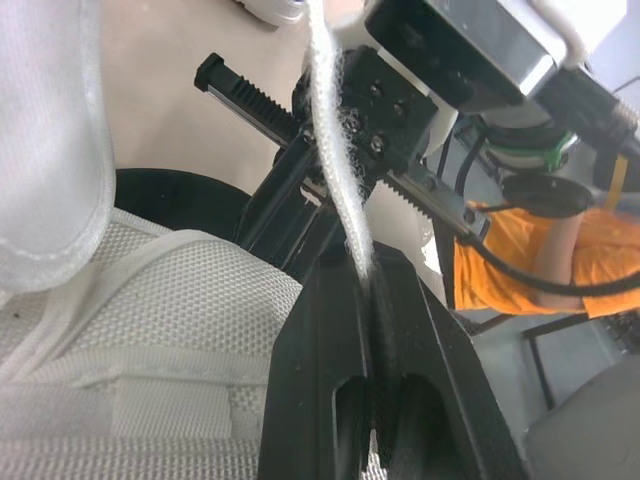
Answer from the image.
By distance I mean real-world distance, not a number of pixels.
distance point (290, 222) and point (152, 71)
Roughly 12.5 cm
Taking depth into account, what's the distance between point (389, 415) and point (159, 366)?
Roughly 4.8 cm
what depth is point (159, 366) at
Roughly 8.1 cm
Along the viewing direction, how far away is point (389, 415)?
Roughly 6.2 cm
